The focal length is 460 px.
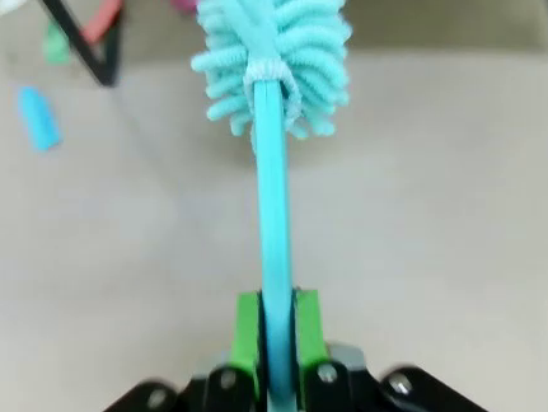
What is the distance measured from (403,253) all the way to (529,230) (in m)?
0.110

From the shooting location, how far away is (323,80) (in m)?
0.159

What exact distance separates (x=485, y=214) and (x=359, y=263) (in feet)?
0.346

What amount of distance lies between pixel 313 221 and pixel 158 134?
123 millimetres

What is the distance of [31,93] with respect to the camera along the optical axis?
0.303 metres

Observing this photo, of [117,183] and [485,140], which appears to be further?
[485,140]

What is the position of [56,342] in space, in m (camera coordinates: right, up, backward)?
(-0.149, -0.096, -0.287)

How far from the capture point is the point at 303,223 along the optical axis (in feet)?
1.020

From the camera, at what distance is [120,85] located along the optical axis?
0.314m

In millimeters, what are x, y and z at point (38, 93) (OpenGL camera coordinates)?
(-175, 83, -307)

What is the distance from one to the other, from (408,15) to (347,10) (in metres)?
0.051

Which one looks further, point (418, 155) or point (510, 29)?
point (510, 29)

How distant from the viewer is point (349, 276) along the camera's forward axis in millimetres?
308

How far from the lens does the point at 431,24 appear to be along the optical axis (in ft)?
1.114

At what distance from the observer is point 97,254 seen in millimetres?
297

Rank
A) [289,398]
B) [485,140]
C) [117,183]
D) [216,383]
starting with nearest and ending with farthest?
1. [216,383]
2. [289,398]
3. [117,183]
4. [485,140]

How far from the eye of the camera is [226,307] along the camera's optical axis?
30.0 centimetres

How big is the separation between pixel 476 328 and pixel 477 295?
24 millimetres

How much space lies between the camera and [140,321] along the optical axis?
11.57 inches

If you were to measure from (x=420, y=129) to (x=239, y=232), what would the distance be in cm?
15.1

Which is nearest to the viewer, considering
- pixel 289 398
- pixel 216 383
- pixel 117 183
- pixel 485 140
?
pixel 216 383

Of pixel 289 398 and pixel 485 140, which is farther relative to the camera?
pixel 485 140

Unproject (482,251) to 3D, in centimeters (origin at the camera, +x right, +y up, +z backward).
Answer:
(15.4, -3.4, -31.8)
